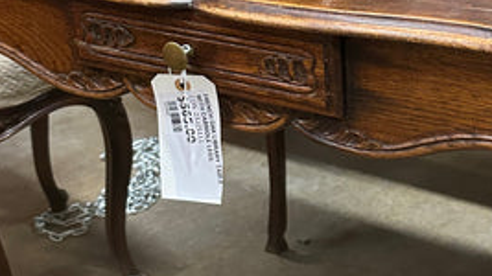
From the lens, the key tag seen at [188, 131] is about 1.3 m away.
